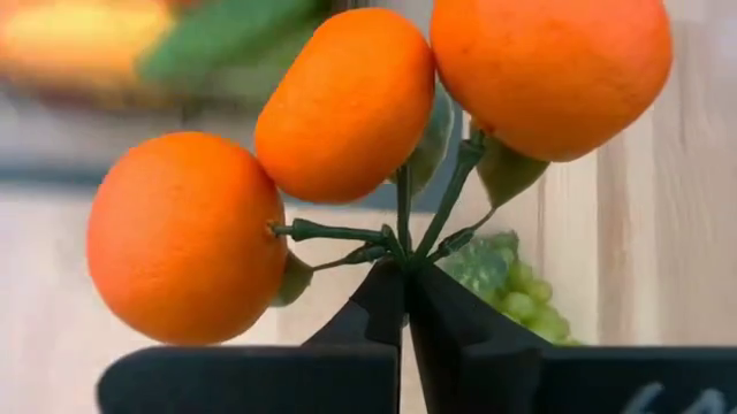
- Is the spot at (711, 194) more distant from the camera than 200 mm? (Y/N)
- Y.
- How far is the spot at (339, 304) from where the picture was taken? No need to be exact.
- 277 mm.
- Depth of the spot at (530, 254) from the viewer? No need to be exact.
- 284 mm.
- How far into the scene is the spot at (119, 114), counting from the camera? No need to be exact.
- 296 mm.
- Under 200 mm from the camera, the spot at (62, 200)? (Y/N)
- N.
